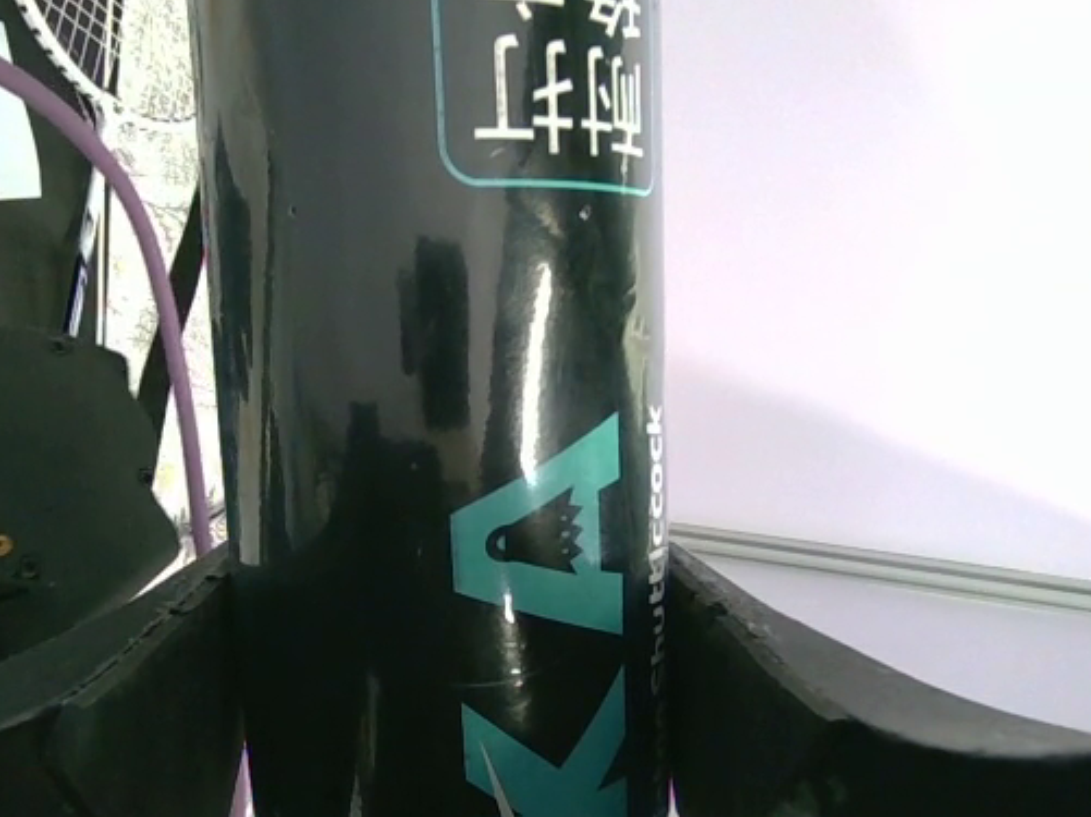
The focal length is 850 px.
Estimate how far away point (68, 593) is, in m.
0.179
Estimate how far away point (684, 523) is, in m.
1.112
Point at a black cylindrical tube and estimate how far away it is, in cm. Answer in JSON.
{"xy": [430, 118], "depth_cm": 9.1}
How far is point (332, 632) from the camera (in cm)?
10.1
